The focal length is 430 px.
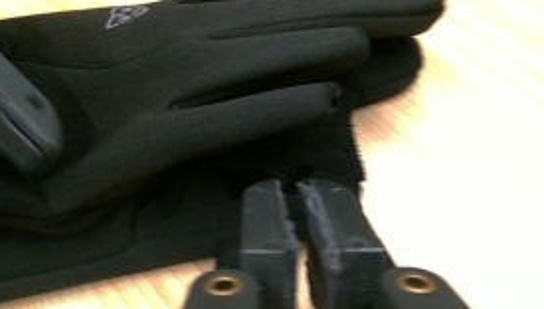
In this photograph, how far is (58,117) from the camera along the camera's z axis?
12.5 centimetres

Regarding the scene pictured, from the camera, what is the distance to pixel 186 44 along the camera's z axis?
0.12 metres

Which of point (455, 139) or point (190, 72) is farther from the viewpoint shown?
point (455, 139)

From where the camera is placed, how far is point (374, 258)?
6.7 centimetres

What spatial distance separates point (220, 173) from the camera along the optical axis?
0.392 ft

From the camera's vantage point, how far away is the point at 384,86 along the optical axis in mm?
159

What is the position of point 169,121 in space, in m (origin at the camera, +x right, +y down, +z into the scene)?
(-0.027, -0.008, 0.113)

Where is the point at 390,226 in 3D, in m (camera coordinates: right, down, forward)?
(0.037, 0.023, 0.136)

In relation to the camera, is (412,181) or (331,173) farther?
(412,181)

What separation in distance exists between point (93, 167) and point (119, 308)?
0.141 ft

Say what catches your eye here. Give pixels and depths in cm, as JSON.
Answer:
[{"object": "black glove", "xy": [186, 76], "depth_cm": 11.9}]

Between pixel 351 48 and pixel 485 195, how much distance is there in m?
0.07

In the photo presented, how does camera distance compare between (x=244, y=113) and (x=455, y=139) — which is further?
(x=455, y=139)

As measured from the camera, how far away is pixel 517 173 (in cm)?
14.6

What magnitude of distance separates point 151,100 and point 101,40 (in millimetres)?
34

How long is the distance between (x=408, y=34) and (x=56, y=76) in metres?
0.11

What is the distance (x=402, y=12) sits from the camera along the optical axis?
0.14 m

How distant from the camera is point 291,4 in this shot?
0.13m
